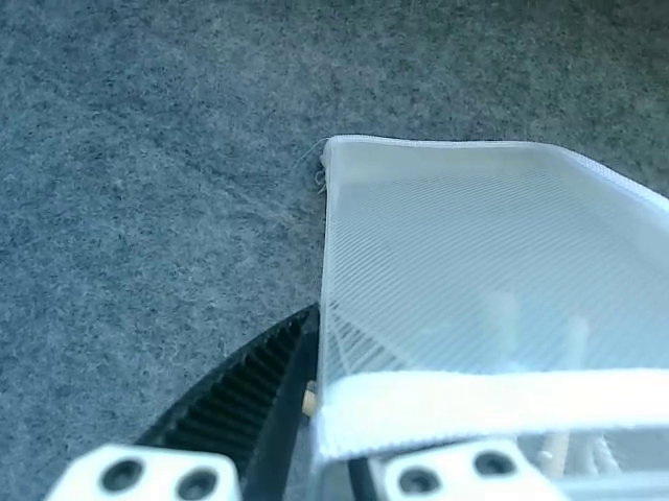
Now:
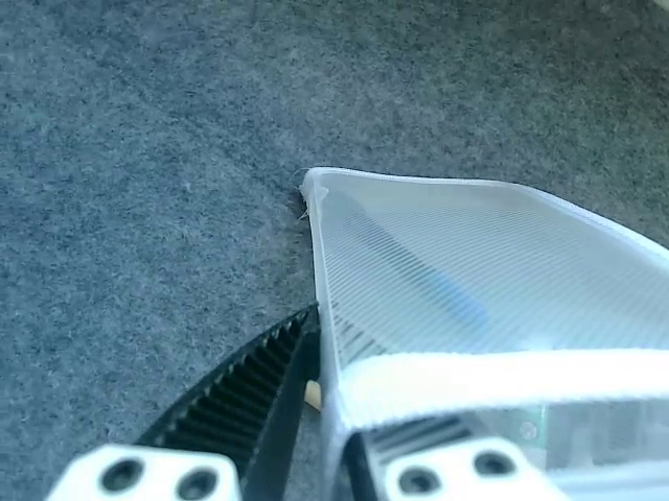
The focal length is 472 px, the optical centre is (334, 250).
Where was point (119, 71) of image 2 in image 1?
[31, 67]
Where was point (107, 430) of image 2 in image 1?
[66, 446]
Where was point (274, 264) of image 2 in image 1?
[220, 255]
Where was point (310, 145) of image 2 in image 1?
[246, 123]
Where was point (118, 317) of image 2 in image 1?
[63, 329]
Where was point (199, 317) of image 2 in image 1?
[147, 320]
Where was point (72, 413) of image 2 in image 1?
[28, 433]
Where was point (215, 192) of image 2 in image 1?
[149, 186]
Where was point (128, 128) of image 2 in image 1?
[47, 128]
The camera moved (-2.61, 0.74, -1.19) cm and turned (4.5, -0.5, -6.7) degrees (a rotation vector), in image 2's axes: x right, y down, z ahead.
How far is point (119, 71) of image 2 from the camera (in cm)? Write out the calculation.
In image 1: (31, 67)
Lens distortion: small
Without the rotation = (31, 67) rotated by (-4.5, 0.5, 6.7) degrees = (66, 77)
Disparity in x = 66 - 119 = -53 px
Pixels from centre = 66 - 334 = -268 px
Depth = (focal length · move right - pixels from centre · move ahead) / disparity = (472 · (-2.61) - (-268) · (-1.19)) / (-53) = (-1231.92 - 318.92) / (-53) = -1550.84 / (-53) = 29.3 cm
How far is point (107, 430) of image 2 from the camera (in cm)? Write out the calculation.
In image 1: (66, 446)
Lens distortion: small
Without the rotation = (66, 446) rotated by (-4.5, 0.5, 6.7) degrees = (39, 456)
Disparity in x = 39 - 107 = -68 px
Pixels from centre = 39 - 334 = -295 px
Depth = (focal length · move right - pixels from centre · move ahead) / disparity = (472 · (-2.61) - (-295) · (-1.19)) / (-68) = (-1231.92 - 351.05) / (-68) = -1582.97 / (-68) = 23.3 cm
